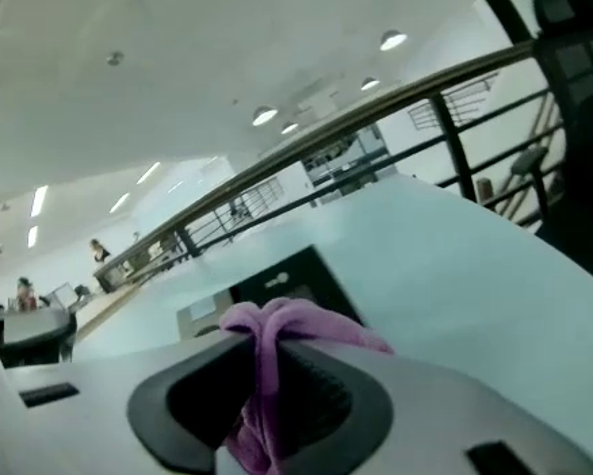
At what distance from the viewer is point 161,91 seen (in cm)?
259.6

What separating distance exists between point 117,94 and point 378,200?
143.36 inches

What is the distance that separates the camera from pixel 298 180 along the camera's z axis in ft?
25.13

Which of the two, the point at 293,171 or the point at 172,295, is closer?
the point at 172,295

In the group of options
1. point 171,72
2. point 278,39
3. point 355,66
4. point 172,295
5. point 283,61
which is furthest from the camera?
point 355,66

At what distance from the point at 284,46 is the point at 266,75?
0.77 m

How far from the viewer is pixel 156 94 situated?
2533 mm

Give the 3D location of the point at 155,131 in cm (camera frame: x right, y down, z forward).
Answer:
(-227.0, -174.5, 260.7)

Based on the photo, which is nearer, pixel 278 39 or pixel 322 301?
pixel 322 301

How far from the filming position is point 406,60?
4484 mm

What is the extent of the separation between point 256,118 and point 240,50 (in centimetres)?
131.7

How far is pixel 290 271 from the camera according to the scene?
17.9 cm

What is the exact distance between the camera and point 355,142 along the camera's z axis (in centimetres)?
718.1

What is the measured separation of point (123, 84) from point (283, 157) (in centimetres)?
336.7

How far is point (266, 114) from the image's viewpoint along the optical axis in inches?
142.86

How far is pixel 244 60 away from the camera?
117.31 inches

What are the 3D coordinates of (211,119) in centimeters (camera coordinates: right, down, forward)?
(-188.6, -273.5, 401.9)
